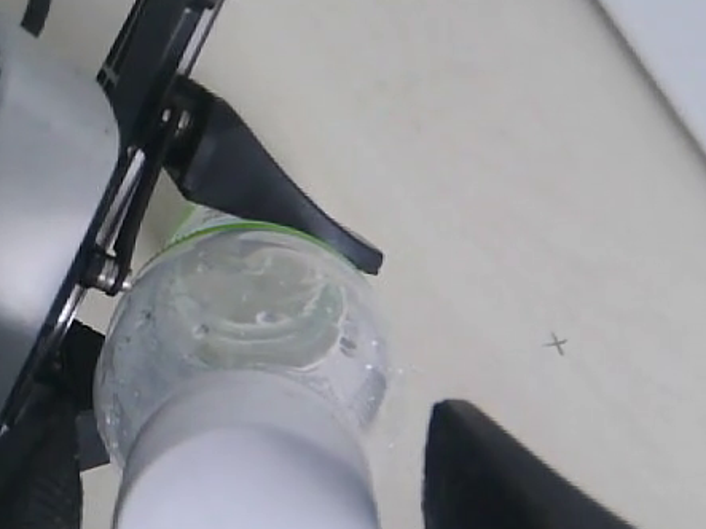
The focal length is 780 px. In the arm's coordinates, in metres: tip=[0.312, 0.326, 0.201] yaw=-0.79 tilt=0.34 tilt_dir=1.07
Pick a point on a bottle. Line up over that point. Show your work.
Bottle: pixel (243, 364)
Where the gripper would land: (256, 461)
Offset right in the image ≈ -0.004 m
Offset up in the image ≈ 0.012 m
Image right, in the arm's axes = (cos(yaw), sin(yaw)) = (cos(-0.79), sin(-0.79)) = (0.704, -0.710)
Image up, in the arm's axes = (-sin(yaw), cos(yaw)) = (0.710, 0.704)
Move = offset right · image right + offset up · image up = -0.004 · (0.704, -0.710) + 0.012 · (0.710, 0.704) = (0.006, 0.011) m
New position = tip + move = (0.312, 0.326) + (0.006, 0.011) = (0.318, 0.337) m
Distance to move = √(0.006² + 0.011²) = 0.013 m
Lined up before moving (within 0.02 m)? 0.013 < 0.02, so yes
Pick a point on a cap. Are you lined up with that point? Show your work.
Cap: pixel (246, 523)
Where the gripper would land: (256, 461)
Offset right in the image ≈ 0.000 m
Offset up in the image ≈ -0.006 m
Image right, in the arm's axes = (cos(yaw), sin(yaw)) = (cos(-0.79), sin(-0.79)) = (0.704, -0.710)
Image up, in the arm's axes = (-sin(yaw), cos(yaw)) = (0.710, 0.704)
Move = offset right · image right + offset up · image up = 0.000 · (0.704, -0.710) + (-0.006) · (0.710, 0.704) = (-0.004, -0.004) m
New position = tip + move = (0.312, 0.326) + (-0.004, -0.004) = (0.308, 0.322) m
Distance to move = √((-0.004)² + (-0.004)²) = 0.006 m
Lined up (within 0.02 m)? 0.006 < 0.02, so yes
